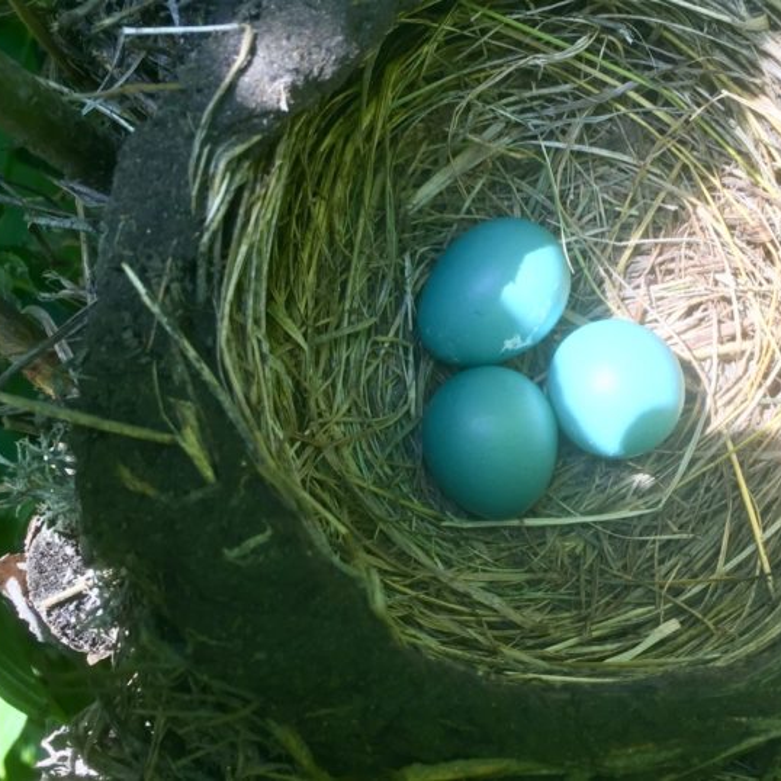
The straight-line distance between the blue egg seen at (x=494, y=293) and pixel (x=196, y=92) is 0.065 m.
Measured in 3D, the distance from pixel (x=648, y=167) to pixel (x=238, y=169) is 0.084 m.
Comparing pixel (x=648, y=167) with pixel (x=238, y=169), the nearer to the camera is pixel (x=238, y=169).
Between pixel (x=196, y=92) and pixel (x=484, y=7), the lens is nearest to pixel (x=196, y=92).
In camera coordinates, the blue egg seen at (x=494, y=293) has a depth of 0.265 m.
